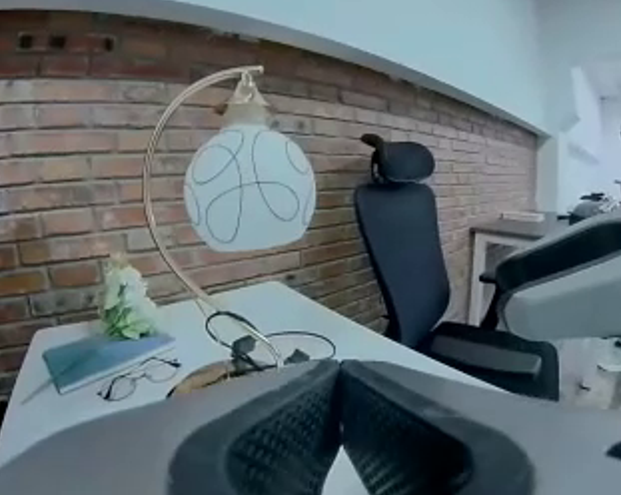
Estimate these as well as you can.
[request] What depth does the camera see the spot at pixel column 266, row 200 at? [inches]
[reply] About 9.8 inches
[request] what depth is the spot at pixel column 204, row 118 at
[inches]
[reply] About 27.6 inches
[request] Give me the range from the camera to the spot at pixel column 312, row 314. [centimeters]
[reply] About 63.2 centimeters
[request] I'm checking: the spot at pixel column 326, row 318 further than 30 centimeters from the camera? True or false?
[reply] True
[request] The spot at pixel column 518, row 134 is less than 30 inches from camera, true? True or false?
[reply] False
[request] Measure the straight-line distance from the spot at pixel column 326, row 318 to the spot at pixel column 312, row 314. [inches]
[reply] About 1.5 inches
